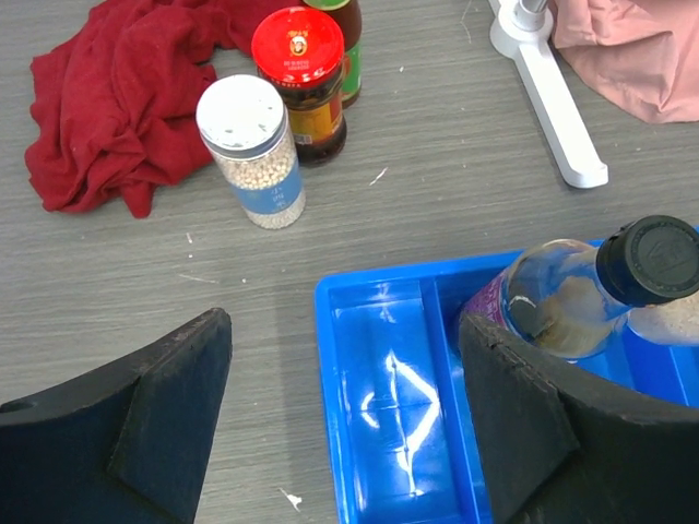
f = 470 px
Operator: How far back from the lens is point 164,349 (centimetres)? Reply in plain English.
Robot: The distance from the camera to point 164,349 is 10.5 cm.
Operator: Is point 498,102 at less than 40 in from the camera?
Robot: Yes
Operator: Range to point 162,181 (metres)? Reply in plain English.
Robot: In this image, the depth of point 162,181 is roughly 0.425 m.
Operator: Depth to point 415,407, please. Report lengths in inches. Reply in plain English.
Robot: The z-distance from the camera to point 415,407 is 15.5 in.
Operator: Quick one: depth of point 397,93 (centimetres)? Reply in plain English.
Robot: Seen from the camera, point 397,93 lies at a depth of 47.8 cm.
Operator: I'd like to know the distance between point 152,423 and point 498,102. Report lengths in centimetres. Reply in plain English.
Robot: In the real scene, point 152,423 and point 498,102 are separated by 46.8 cm, point to point.
